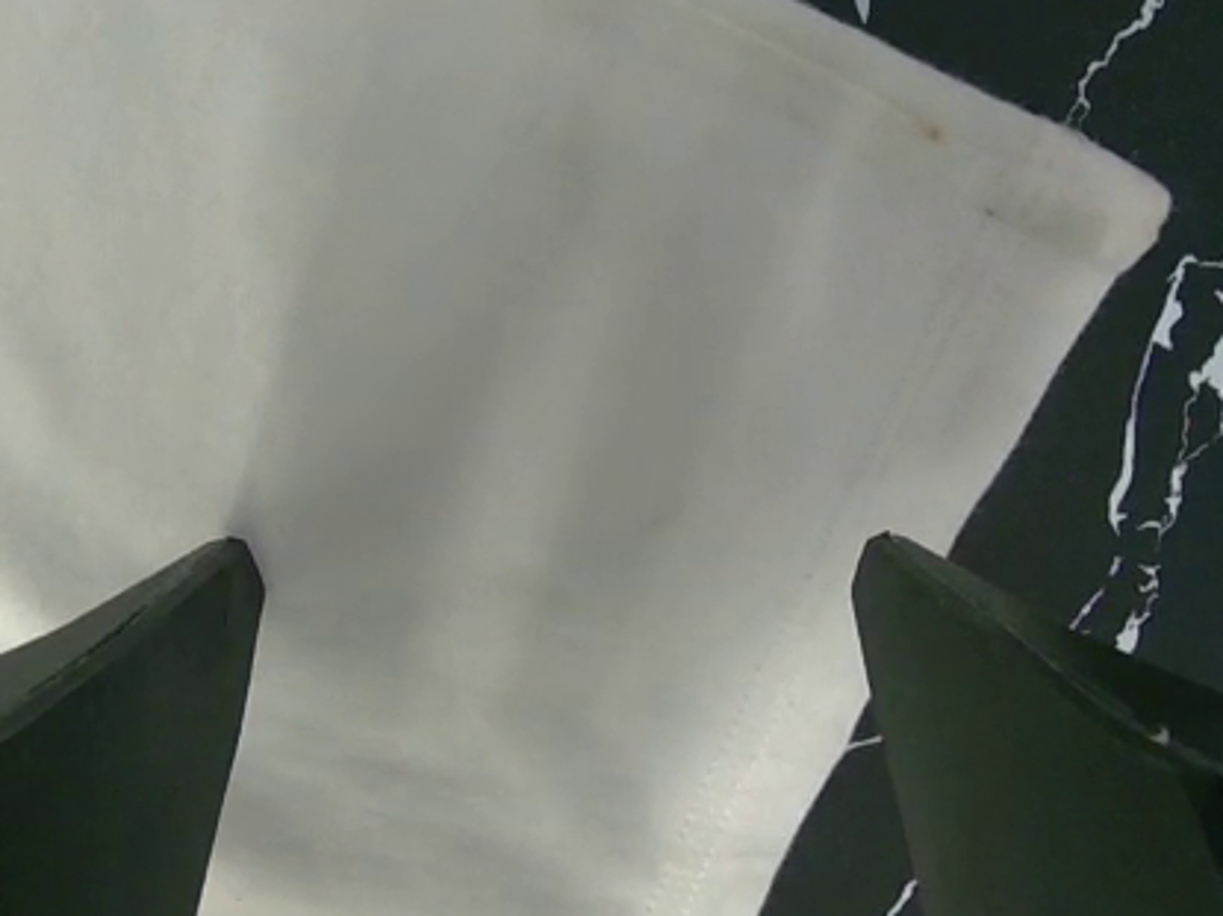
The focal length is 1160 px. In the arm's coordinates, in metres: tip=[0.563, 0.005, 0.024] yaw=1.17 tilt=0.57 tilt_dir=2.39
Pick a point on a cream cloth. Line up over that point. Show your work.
Cream cloth: at (139, 157)
Spot straight below the gripper: (528, 525)
Gap right in the image ≈ -0.045 m
Gap up in the image ≈ 0.053 m
Image right, in the arm's axes = (cos(yaw), sin(yaw)) = (cos(1.17), sin(1.17)) = (0.390, 0.921)
Image up, in the arm's axes = (-sin(yaw), cos(yaw)) = (-0.921, 0.390)
Move = gap right × image right + gap up × image up = -0.045 × (0.390, 0.921) + 0.053 × (-0.921, 0.390) = (-0.066, -0.021) m
New position = tip + move = (0.563, 0.005) + (-0.066, -0.021) = (0.497, -0.016) m
Distance to move = √((-0.066)² + (-0.021)²) = 0.069 m
Lined up already (within 0.02 m)? 0.069 ≥ 0.02, so no
